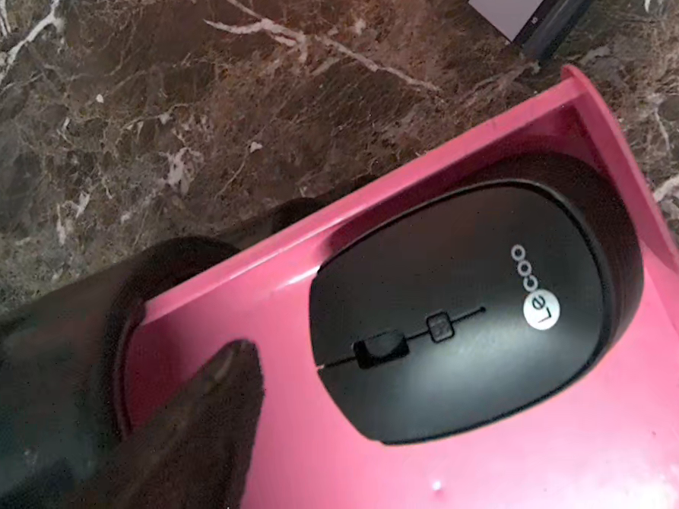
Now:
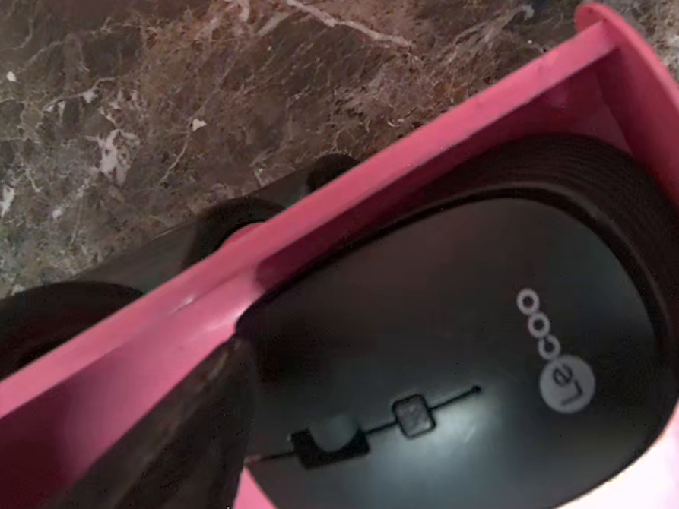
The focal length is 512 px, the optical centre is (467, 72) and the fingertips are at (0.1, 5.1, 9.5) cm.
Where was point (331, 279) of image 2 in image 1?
[385, 236]
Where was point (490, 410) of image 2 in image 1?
[491, 323]
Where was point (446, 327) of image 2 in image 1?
[461, 273]
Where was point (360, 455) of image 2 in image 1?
[401, 356]
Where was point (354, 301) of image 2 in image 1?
[401, 251]
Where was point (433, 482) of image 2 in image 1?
[451, 373]
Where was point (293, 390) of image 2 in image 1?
[355, 313]
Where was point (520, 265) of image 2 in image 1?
[514, 229]
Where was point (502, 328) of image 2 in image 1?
[501, 270]
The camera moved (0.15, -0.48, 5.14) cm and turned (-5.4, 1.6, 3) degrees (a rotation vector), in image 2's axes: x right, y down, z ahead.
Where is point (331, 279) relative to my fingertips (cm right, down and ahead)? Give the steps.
Match in image 1: (385, 236)
Lens distortion: small
With the camera's turn undone = (385, 236) rotated by (5.4, -1.6, -3) degrees = (380, 189)
Disparity in y = 189 - 279 = -90 px
Pixels from centre = 189 - 72 = 117 px
Depth = (focal length · move down - pixels from centre · move ahead) / disparity = (512 · (-0.48) - 117 · 5.14) / (-90) = (-245.76 - 601.38) / (-90) = -847.14 / (-90) = 9.4 cm
Right of the camera ≈ -2.5 cm
Down from the camera ≈ 3.5 cm
Offset = (right, down, depth) - fingertips = (-2.5, 3.5, 9.4) - (0.1, 5.1, 9.5) = (-2.6, -1.6, -0.1) cm
Would the fingertips close on that exact spot? maybe
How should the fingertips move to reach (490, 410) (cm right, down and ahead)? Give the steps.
Match in image 1: (491, 323)
Lens distortion: small
With the camera's turn undone = (491, 323) rotated by (5.4, -1.6, -3) degrees = (487, 264)
Disparity in y = 264 - 410 = -146 px
Pixels from centre = 264 - 72 = 192 px
Depth = (focal length · move down - pixels from centre · move ahead) / disparity = (512 · (-0.48) - 192 · 5.14) / (-146) = (-245.76 - 986.88) / (-146) = -1232.64 / (-146) = 8.4 cm
Right of the camera ≈ 0.4 cm
Down from the camera ≈ 5.2 cm
Offset = (right, down, depth) - fingertips = (0.4, 5.2, 8.4) - (0.1, 5.1, 9.5) = (0.3, 0.1, -1.1) cm
Would the fingertips close on that exact spot? yes
